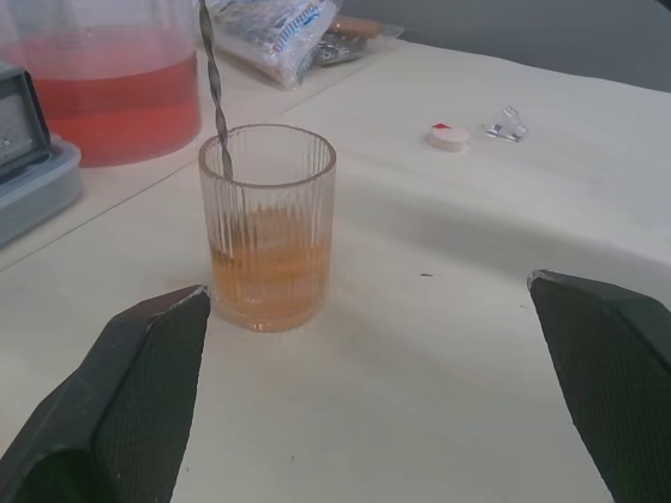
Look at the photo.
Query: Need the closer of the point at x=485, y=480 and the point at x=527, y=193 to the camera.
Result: The point at x=485, y=480
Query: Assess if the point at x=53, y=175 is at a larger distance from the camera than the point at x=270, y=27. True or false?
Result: False
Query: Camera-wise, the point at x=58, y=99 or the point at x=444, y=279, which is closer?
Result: The point at x=444, y=279
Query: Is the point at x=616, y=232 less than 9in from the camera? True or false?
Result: False
